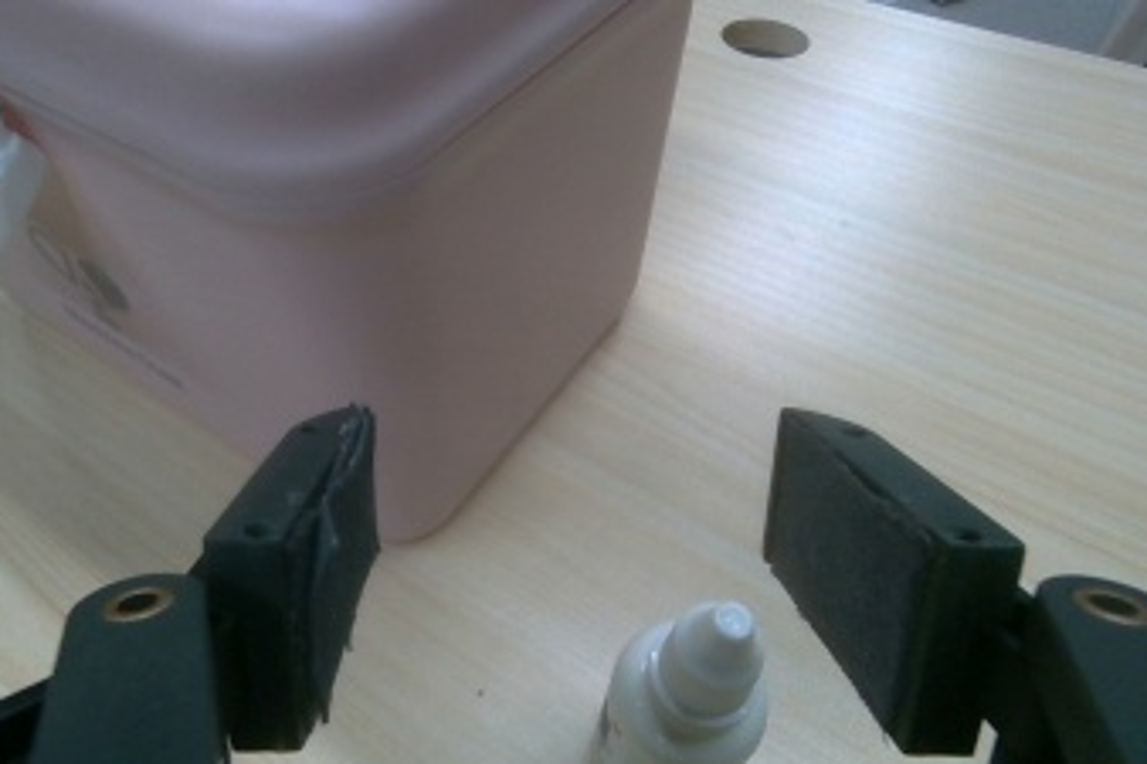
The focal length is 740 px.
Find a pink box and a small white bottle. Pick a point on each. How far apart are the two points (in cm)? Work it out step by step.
Pink box: pixel (334, 229), depth ≈ 12.6 cm
Small white bottle: pixel (683, 714), depth ≈ 12.9 cm
Offset in the image plane ≈ 10.4 cm
Depth offset = 12.9 − 12.6 = 0.3 cm
Distance = √(offset in the image plane² + depth offset²) = √(10.4² + 0.3²) = 10.4 cm
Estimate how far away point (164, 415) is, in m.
0.25
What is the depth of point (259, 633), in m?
0.07
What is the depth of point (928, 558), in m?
0.07
